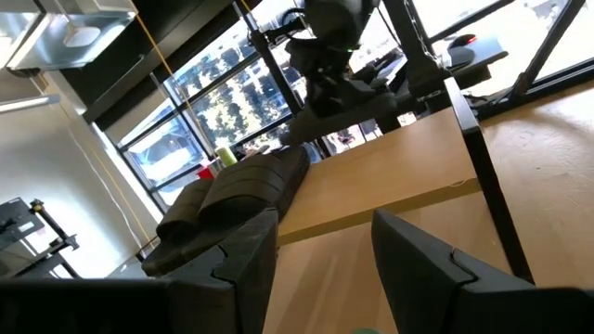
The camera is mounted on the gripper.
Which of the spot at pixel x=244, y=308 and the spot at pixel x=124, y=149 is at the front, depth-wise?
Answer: spot at pixel x=244, y=308
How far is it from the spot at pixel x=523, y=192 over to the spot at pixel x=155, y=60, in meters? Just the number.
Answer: 3.61
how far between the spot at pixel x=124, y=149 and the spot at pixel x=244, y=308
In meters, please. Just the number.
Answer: 4.51
